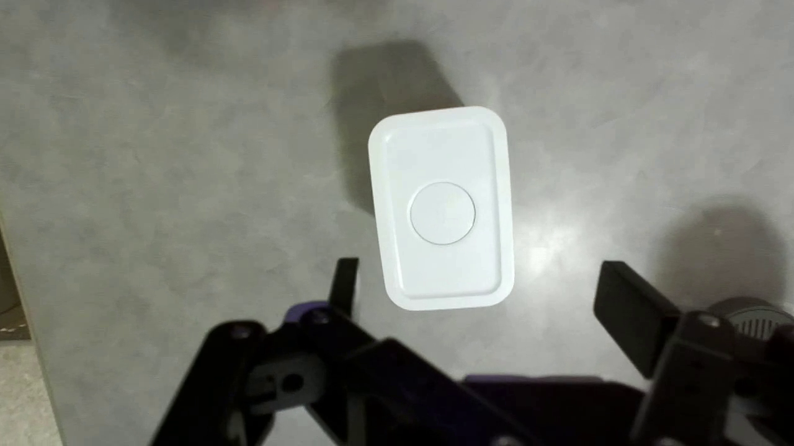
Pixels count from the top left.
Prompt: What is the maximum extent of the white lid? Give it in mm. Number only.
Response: 160

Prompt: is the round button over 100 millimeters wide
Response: No

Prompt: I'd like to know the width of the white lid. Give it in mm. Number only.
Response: 105

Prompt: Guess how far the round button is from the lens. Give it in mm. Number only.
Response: 353

